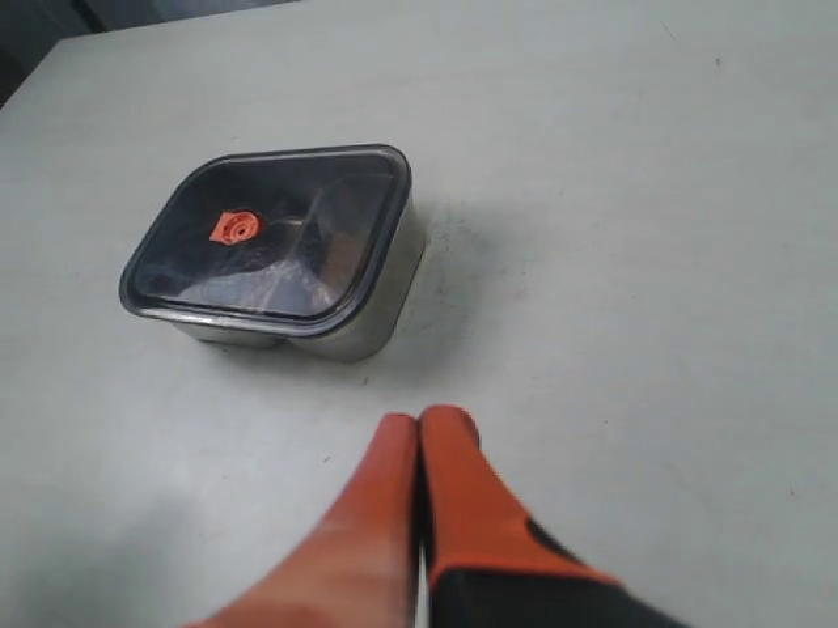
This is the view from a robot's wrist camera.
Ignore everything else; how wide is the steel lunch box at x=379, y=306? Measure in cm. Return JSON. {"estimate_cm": 21.8}
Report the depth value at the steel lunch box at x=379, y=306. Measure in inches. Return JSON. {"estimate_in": 16.8}
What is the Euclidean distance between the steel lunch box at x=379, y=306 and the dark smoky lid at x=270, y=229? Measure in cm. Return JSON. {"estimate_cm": 10.6}
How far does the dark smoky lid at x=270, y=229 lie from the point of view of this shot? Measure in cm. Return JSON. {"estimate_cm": 46.7}
